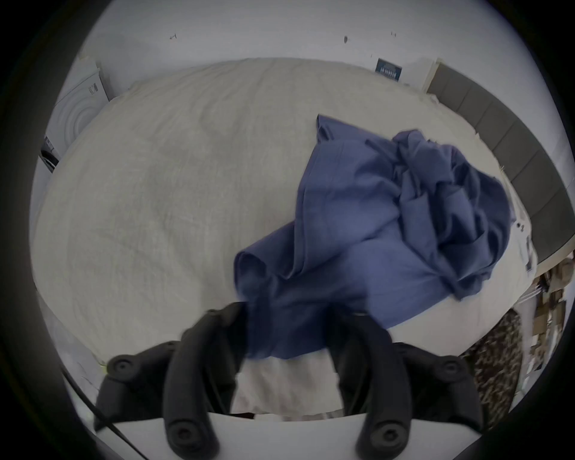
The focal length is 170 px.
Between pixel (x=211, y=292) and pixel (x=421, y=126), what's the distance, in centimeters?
Approx. 49.5 centimeters.
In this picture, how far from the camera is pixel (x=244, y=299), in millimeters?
Approx. 123 millimeters.
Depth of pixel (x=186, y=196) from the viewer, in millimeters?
Approx. 137 millimeters.
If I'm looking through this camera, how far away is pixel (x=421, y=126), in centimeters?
Approx. 26.7 centimeters.
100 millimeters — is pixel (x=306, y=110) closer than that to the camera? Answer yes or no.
No.
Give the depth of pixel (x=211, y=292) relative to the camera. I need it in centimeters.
Approx. 10.6 centimeters.
